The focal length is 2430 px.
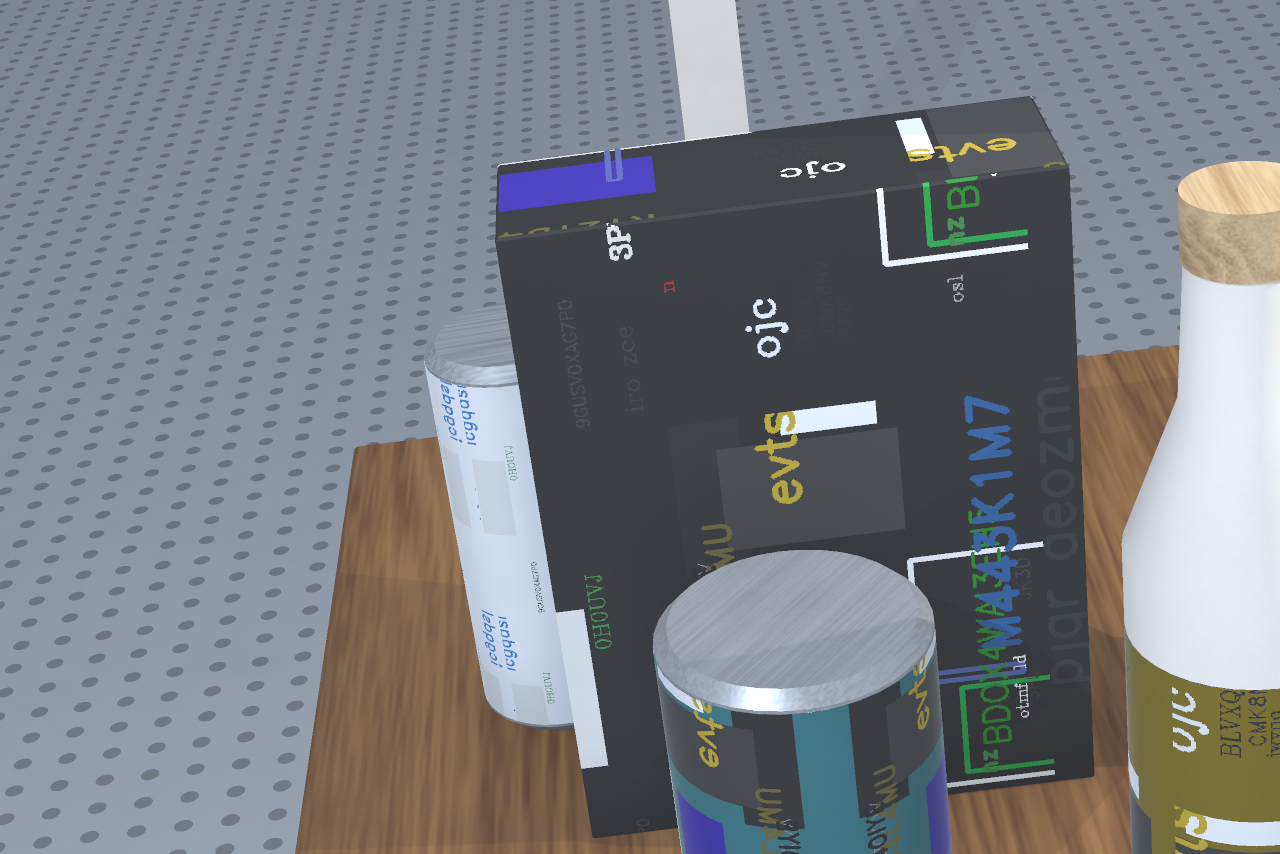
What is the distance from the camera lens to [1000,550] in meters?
0.699

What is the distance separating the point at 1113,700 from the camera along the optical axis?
0.772 metres

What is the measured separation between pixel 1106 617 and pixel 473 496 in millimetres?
220

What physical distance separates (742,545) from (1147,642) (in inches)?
5.63

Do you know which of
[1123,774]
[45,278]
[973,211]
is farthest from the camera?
[45,278]

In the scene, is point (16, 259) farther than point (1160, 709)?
Yes

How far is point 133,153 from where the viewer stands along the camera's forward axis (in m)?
3.434

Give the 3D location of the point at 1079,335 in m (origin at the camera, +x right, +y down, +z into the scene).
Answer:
(0.468, -0.097, 2.592)

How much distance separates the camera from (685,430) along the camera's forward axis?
677mm

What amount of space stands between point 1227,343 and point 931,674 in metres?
0.128

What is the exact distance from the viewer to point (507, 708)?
2.605ft

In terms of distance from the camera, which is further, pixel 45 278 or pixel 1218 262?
pixel 45 278

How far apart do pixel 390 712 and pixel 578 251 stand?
9.01 inches

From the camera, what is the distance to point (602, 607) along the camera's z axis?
703mm

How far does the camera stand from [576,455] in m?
0.679

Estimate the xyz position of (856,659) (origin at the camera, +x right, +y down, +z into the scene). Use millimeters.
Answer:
(55, 59, 615)

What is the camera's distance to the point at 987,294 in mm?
661
